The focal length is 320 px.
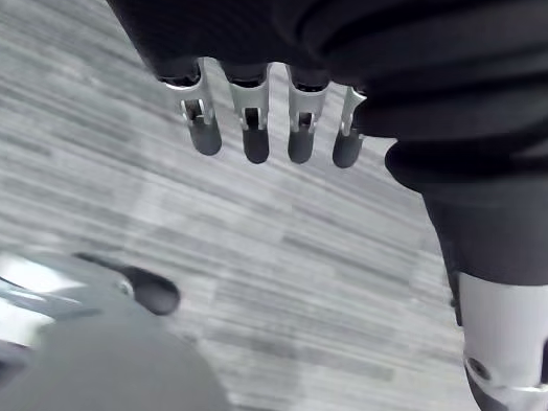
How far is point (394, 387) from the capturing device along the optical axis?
659 millimetres

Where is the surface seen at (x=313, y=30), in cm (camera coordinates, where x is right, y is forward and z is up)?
(0.8, 6.3, 3.3)

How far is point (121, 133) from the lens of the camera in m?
0.53

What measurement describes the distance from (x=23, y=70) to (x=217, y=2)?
58.1 centimetres

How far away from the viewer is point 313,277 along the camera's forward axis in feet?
2.03

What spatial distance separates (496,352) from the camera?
9.2 centimetres

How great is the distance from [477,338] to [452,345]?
78.2 cm

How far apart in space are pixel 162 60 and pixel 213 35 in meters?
0.02

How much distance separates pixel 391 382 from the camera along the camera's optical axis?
2.157 feet

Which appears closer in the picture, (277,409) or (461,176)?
(461,176)

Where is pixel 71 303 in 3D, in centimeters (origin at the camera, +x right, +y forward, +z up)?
(-13.5, 21.3, -6.6)

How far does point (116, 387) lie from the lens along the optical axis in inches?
6.04

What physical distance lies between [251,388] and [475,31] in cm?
63.2

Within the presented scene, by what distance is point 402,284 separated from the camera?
0.69 metres

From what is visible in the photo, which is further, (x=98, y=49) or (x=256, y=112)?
(x=98, y=49)

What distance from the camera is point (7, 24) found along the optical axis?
49.7cm

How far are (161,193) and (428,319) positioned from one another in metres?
0.63

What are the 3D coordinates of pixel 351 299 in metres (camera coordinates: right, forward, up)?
(0.162, 0.643, -0.196)

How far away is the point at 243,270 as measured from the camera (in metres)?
0.57

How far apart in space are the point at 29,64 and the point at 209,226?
356mm

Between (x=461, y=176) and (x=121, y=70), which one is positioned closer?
(x=461, y=176)

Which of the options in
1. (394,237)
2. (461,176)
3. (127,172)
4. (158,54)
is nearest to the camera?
(461,176)

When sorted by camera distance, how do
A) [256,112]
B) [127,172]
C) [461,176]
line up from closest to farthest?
[461,176], [256,112], [127,172]
